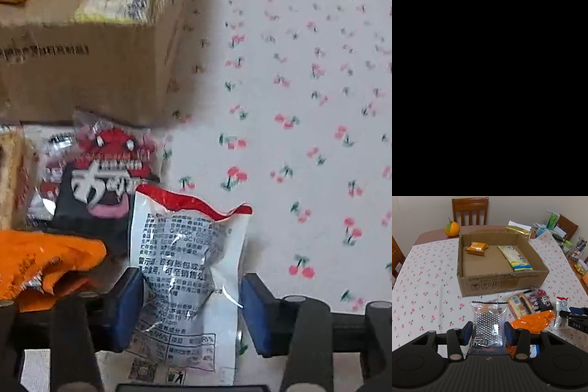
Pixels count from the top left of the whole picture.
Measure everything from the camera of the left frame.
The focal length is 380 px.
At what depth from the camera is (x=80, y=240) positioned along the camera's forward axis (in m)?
0.171

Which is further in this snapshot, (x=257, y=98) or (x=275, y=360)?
(x=257, y=98)

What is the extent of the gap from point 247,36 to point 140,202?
22.6 centimetres

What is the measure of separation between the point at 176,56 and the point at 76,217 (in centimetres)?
17.2

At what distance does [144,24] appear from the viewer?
181 millimetres

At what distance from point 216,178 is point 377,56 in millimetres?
220

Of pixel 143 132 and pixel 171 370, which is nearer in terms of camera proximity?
pixel 171 370

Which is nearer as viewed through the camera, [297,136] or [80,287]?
[80,287]

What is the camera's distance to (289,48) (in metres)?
0.312

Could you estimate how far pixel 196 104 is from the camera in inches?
10.34

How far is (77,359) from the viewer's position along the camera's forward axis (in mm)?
67

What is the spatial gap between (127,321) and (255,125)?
7.05 inches

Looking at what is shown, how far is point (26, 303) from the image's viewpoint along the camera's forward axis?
154 millimetres

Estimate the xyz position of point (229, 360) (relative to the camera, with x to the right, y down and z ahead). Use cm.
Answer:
(1.3, 6.4, 14.2)

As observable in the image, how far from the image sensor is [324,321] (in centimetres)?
8.2

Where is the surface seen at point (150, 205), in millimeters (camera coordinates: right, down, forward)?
(-18, 4, 156)

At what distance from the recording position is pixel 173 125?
25.0cm
